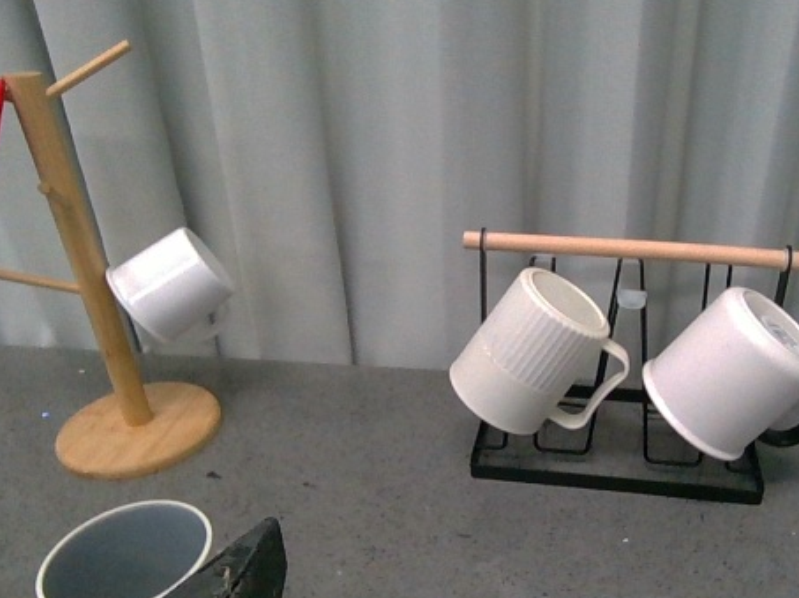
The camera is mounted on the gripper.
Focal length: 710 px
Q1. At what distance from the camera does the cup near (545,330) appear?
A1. 18.3 in

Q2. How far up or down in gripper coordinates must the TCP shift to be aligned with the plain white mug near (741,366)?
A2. 5.8 in down

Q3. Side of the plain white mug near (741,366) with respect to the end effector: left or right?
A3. right

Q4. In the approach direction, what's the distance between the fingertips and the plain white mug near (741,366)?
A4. 12.5 in

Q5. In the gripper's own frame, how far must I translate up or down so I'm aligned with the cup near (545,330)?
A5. 5.3 in down

